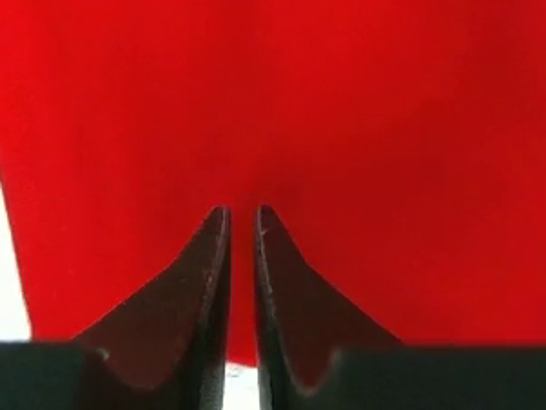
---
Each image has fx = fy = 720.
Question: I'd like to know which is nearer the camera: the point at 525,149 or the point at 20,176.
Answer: The point at 525,149.

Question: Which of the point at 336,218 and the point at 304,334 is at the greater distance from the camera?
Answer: The point at 336,218.

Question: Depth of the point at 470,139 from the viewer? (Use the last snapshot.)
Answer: 0.155 m.

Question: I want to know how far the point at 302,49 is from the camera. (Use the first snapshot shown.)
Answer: 0.156 m.

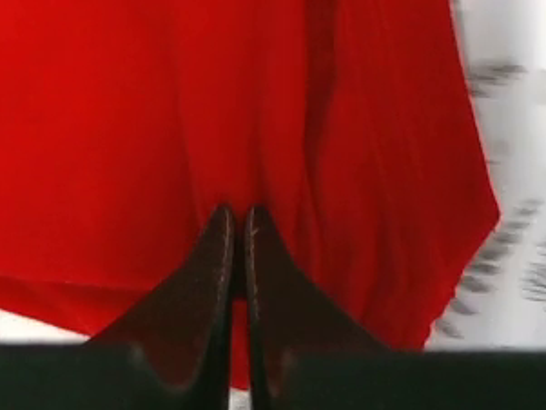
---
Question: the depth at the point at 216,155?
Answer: 0.151 m.

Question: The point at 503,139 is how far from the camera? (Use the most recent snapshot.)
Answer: 0.149 m.

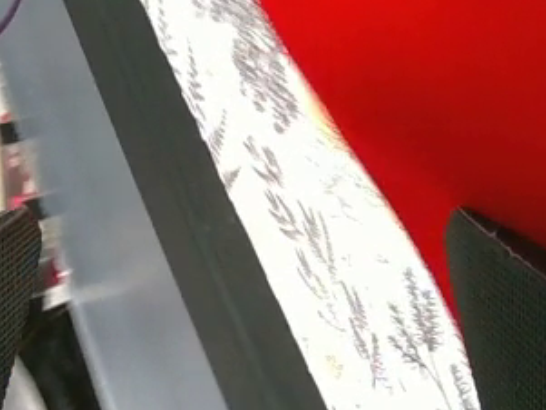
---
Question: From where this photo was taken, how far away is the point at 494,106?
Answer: 0.135 m.

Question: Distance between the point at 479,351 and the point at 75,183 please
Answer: 0.528 m.

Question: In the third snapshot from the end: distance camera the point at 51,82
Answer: 0.170 m.

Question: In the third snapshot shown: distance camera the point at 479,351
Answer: 0.131 m.

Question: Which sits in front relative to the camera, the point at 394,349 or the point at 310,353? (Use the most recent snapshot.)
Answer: The point at 394,349.

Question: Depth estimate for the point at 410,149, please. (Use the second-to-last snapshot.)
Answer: 0.149 m.

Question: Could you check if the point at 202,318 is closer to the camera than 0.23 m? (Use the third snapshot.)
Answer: No.

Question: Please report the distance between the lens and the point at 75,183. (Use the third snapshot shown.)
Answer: 0.614 m.

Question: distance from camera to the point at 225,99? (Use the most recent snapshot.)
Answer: 0.291 m.

